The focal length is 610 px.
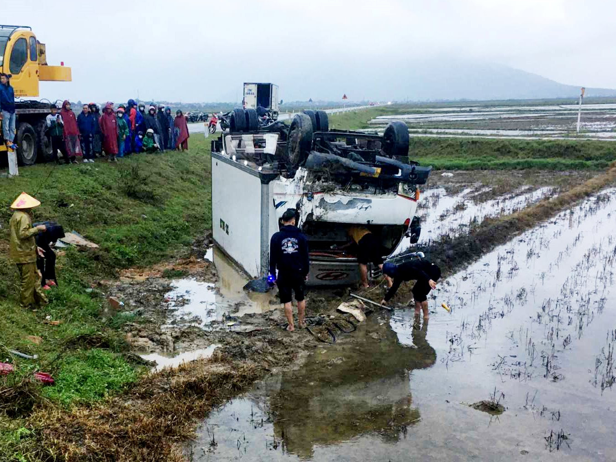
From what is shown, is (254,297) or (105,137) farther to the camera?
(105,137)

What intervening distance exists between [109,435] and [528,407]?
3.76 m

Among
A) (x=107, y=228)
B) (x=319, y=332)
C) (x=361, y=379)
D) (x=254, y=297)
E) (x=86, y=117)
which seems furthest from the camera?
(x=86, y=117)

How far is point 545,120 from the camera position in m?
48.4

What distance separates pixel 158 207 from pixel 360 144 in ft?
21.2

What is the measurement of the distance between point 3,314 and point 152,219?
6.94 metres

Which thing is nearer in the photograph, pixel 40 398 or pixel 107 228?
pixel 40 398

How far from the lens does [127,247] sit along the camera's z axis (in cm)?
1145

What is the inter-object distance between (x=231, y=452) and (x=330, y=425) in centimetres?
95

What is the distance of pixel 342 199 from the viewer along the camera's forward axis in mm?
8585

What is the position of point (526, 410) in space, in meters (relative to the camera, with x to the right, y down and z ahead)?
(2.03, 1.67, 5.62)

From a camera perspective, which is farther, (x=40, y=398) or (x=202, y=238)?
(x=202, y=238)

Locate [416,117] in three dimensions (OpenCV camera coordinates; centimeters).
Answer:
(1087, -1134, 6075)

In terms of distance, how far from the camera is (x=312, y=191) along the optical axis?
8.53 meters

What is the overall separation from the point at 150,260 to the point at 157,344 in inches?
173

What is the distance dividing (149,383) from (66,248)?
5118 mm

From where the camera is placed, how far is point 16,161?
41.6 ft

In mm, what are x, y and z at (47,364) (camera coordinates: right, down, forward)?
(-2469, 1272, 5728)

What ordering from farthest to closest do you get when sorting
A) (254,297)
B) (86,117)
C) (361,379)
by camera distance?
(86,117)
(254,297)
(361,379)

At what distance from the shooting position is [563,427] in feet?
17.4

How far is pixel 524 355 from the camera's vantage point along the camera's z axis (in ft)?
22.8

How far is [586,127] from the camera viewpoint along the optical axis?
38667 millimetres

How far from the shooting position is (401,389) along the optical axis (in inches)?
242
